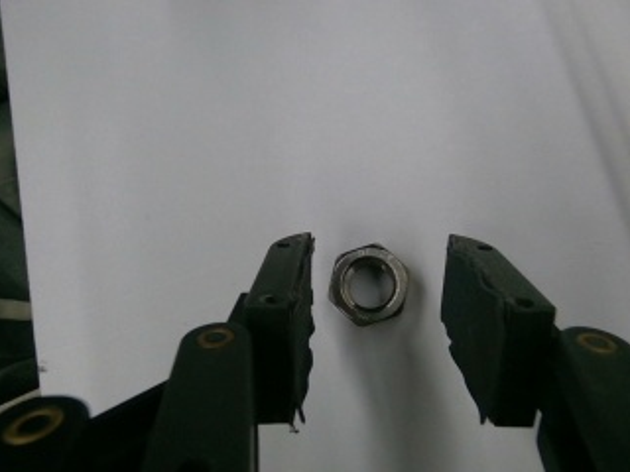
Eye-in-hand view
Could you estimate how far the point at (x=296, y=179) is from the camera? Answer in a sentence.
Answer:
It's 5.4in away.
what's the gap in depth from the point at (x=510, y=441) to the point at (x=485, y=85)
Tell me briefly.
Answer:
Roughly 0.8in.
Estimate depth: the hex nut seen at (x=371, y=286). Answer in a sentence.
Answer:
I'd estimate 4.9in.
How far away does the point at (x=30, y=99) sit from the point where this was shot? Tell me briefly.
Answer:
Approximately 6.5in.
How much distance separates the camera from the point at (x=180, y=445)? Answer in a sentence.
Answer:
It's roughly 1.9in from the lens.
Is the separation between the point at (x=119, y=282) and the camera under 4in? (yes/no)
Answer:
no
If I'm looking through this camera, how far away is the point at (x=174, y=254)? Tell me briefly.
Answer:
Somewhere near 5.6in.
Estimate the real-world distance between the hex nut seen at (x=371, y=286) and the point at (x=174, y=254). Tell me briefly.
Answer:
Around 2.5in, point to point.
